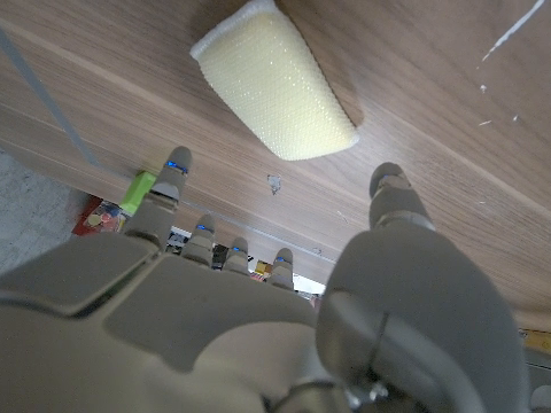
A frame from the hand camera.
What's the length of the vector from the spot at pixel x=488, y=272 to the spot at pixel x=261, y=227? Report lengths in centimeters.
About 34.6 centimeters.
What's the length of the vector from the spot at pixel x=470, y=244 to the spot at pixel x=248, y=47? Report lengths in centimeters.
About 30.3 centimeters.
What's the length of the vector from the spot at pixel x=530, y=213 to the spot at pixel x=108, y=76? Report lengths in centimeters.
About 37.8 centimeters.
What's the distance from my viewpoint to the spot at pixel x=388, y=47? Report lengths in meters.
Roughly 0.133 meters from the viewpoint.
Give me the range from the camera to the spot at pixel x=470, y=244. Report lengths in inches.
Its depth is about 11.2 inches.
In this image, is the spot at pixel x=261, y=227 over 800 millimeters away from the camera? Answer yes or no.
No
